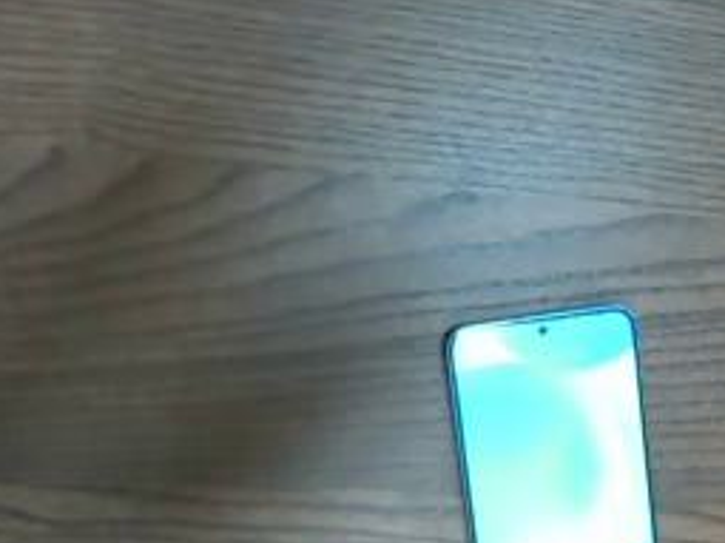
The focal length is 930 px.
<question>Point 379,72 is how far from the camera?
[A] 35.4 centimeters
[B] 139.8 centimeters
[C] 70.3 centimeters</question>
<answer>A</answer>
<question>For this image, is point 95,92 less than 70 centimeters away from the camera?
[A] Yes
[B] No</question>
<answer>A</answer>
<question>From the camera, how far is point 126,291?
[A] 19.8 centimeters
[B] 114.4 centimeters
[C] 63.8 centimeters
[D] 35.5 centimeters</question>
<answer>D</answer>
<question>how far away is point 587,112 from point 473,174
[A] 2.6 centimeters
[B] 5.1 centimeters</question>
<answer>B</answer>
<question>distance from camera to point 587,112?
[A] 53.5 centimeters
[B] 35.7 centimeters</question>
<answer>B</answer>
